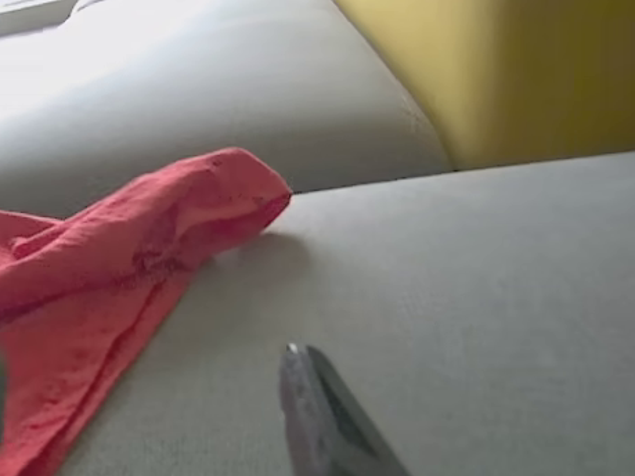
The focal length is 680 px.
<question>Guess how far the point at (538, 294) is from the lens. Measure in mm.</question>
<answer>323</answer>
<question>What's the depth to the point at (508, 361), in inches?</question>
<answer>11.2</answer>
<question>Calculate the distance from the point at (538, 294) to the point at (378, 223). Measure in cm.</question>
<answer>9.8</answer>
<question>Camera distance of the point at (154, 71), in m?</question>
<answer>0.823</answer>
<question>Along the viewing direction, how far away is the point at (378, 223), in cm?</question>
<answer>39.5</answer>
